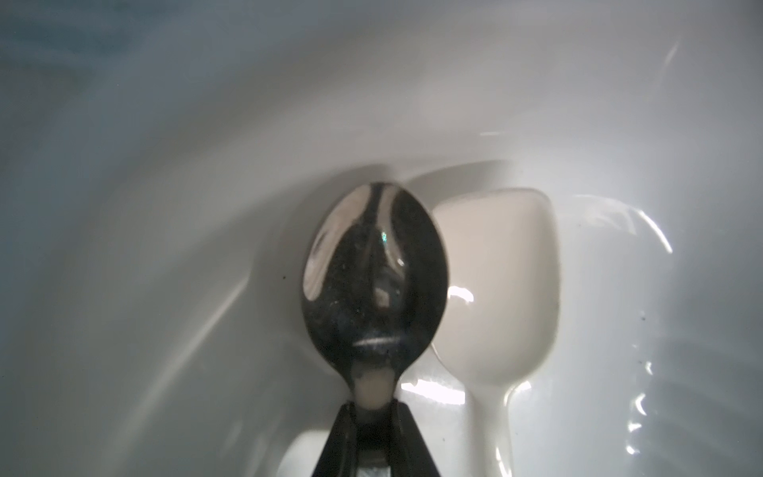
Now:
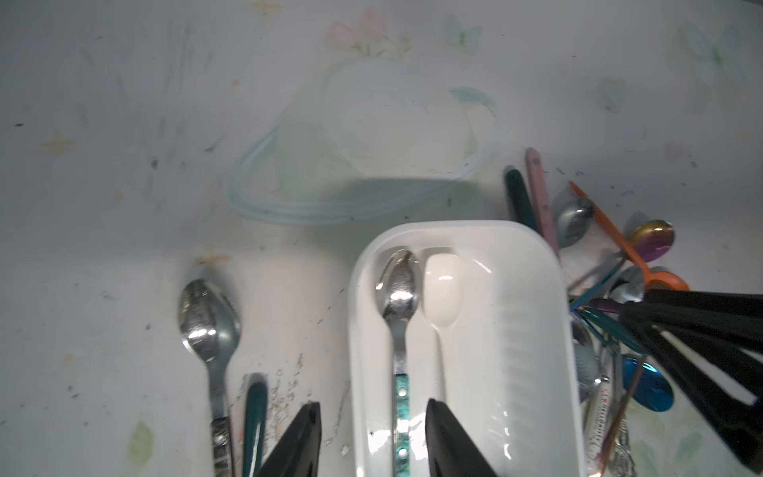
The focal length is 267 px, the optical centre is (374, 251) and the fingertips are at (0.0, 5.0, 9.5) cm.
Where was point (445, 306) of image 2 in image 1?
[494, 335]
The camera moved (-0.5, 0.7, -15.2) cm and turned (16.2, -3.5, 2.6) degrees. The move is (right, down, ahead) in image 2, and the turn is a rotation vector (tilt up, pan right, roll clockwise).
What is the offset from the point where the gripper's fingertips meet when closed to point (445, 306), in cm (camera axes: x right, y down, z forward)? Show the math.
Match in image 1: (494, 335)
Lens distortion: small
Without the rotation = (494, 335) rotated by (-16.2, 3.5, -2.6) degrees = (540, 426)
Parallax in y = 426 − 306 = 120 px
Pixels from centre = 426 − 251 = 175 px
Depth = (focal length × move down − pixels from centre × move ahead) / parallax = (267 × 0.7 − 175 × (-15.2)) / 120 = (186.9 − (-2660)) / 120 = 2846.9 / 120 = 23.7 cm
Right of the camera ≈ 6.3 cm
Down from the camera ≈ 4.5 cm
Offset = (right, down, depth) − fingertips = (6.3, 4.5, 23.7) − (0.0, 5.0, 9.5) = (6.3, -0.5, 14.2) cm
Between the fingers? no
